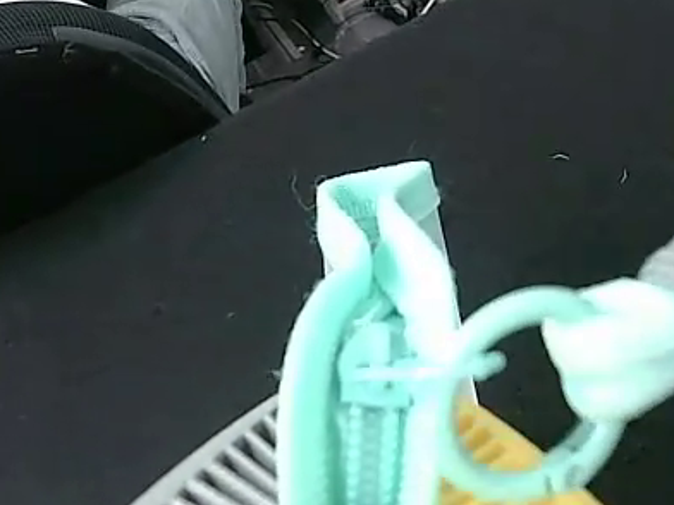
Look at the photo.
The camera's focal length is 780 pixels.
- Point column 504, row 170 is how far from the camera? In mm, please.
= 357
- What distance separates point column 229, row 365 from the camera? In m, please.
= 0.35
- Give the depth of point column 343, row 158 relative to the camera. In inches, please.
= 15
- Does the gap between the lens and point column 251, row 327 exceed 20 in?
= no
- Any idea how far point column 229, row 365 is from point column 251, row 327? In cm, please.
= 2
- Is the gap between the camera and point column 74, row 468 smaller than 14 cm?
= no
